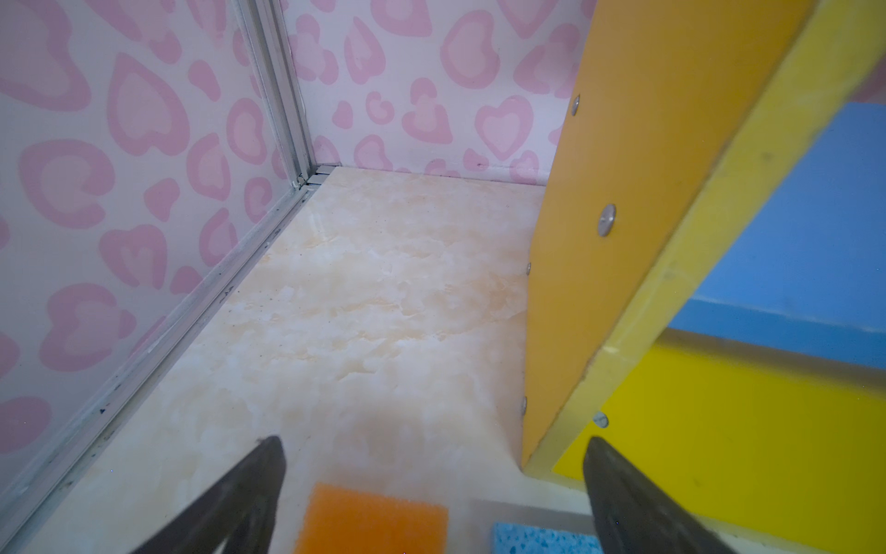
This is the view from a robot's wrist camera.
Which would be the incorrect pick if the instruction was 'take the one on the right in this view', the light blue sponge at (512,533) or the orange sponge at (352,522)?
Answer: the orange sponge
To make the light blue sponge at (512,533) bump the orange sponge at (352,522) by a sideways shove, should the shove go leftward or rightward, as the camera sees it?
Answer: leftward
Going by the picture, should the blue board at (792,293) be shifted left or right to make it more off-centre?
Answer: right
